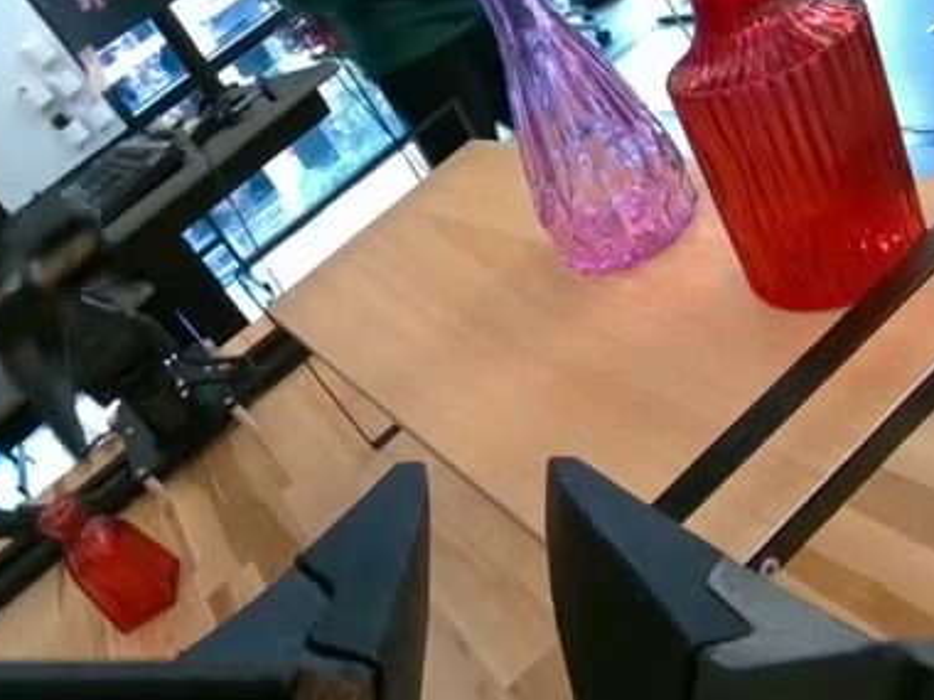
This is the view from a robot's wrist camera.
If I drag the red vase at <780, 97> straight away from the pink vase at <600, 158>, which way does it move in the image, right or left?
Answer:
right
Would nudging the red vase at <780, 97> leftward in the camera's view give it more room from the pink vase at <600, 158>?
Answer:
no
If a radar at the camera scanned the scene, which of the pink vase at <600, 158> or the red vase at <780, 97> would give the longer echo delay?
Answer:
the pink vase
